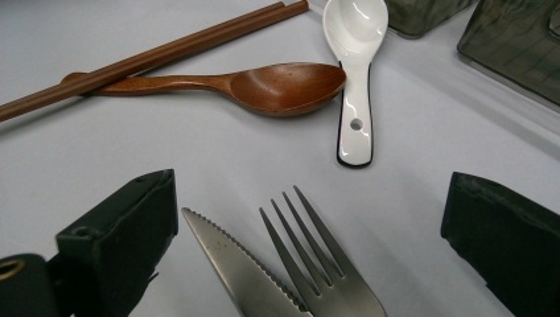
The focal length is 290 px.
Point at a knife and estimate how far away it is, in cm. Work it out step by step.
Pixel: (262, 297)
Endpoints: (225, 285), (253, 257)
Apparent size = sqrt((253 - 225)**2 + (285 - 257)**2) = 40 px
Actual size ~ 1.5 cm
Depth = focal length * actual size / apparent size = 290 * 1.5 / 40 = 10.9 cm
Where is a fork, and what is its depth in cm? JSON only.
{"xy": [338, 295], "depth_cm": 10.7}
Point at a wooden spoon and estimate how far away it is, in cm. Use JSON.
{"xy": [283, 89], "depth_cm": 15.8}
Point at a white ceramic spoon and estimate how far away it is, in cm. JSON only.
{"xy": [354, 17], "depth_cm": 19.2}
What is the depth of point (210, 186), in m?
0.140
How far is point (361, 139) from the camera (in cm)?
14.4
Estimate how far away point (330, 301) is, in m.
0.106
